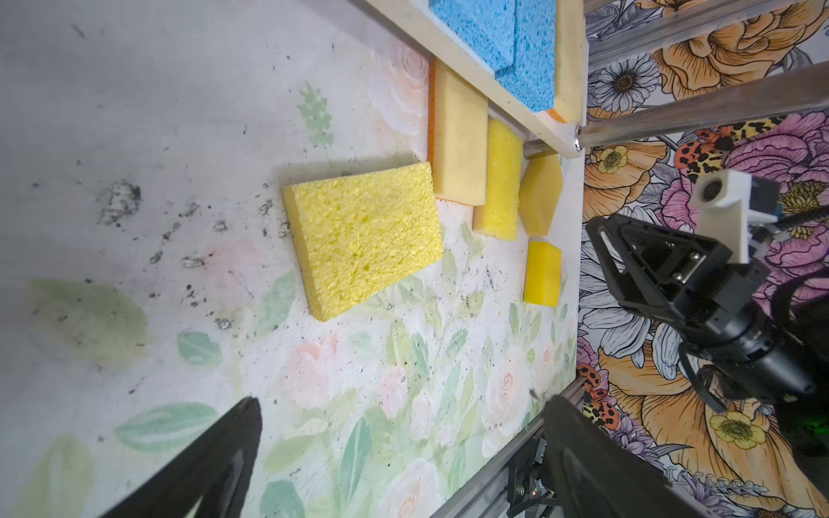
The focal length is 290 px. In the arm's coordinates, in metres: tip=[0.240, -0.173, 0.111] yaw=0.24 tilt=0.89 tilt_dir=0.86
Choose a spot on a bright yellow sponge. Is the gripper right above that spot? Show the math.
Bright yellow sponge: pixel (500, 179)
Spot straight below the gripper: (272, 346)
Offset right in the picture ≈ 0.234 m
Offset up in the picture ≈ 0.123 m
Picture right, in the arm's axes = (cos(yaw), sin(yaw)) = (cos(0.24), sin(0.24)) = (0.971, 0.238)
Picture up, in the arm's axes = (-sin(yaw), cos(yaw)) = (-0.238, 0.971)
Move = offset right × picture right + offset up × picture up = 0.234 × (0.971, 0.238) + 0.123 × (-0.238, 0.971) = (0.198, 0.175) m
New position = tip + move = (0.240, -0.173) + (0.198, 0.175) = (0.438, 0.002) m
Distance to move = √(0.198² + 0.175²) = 0.264 m
Lined up (within 0.02 m)? 0.264 ≥ 0.02, so no
